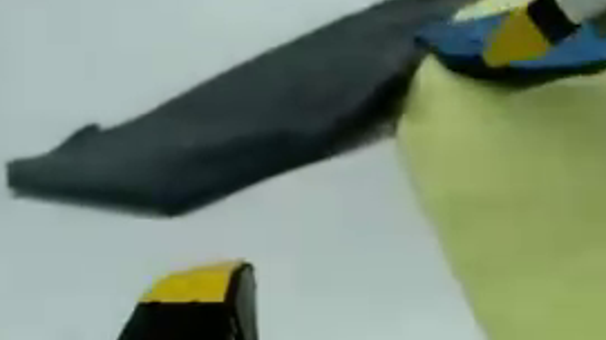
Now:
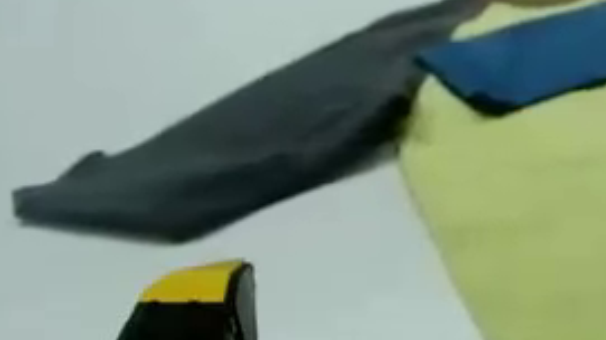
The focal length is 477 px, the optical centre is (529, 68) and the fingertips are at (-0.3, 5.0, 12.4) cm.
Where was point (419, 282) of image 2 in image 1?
[414, 260]
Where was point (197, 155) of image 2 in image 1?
[194, 129]
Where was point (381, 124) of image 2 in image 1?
[379, 102]
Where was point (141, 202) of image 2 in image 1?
[137, 175]
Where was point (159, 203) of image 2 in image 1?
[155, 176]
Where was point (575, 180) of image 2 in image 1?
[570, 162]
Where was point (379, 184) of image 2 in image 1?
[376, 160]
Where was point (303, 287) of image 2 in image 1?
[301, 262]
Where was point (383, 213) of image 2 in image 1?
[380, 189]
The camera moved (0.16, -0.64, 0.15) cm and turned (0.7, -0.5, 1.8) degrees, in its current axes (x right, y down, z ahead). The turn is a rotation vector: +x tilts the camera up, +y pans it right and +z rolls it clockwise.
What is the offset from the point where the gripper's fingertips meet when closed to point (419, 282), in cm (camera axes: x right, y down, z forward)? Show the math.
Match in image 1: (414, 260)
Lens distortion: too large to triangulate
Depth ~ 19.3 cm
Right of the camera ~ -4.9 cm
Down from the camera ~ 9.6 cm
From the fingertips = (right, down, depth) - fingertips = (-4.9, 9.6, 19.3) - (-0.3, 5.0, 12.4) = (-4.6, 4.6, 6.9) cm
Would closing now pinch that exact spot? no
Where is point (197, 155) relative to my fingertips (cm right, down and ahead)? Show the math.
Match in image 1: (194, 129)
Lens distortion: too large to triangulate
Depth ~ 22.9 cm
Right of the camera ~ -19.7 cm
Down from the camera ~ 5.2 cm
From the fingertips = (right, down, depth) - fingertips = (-19.7, 5.2, 22.9) - (-0.3, 5.0, 12.4) = (-19.4, 0.2, 10.5) cm
Would closing now pinch that exact spot? no
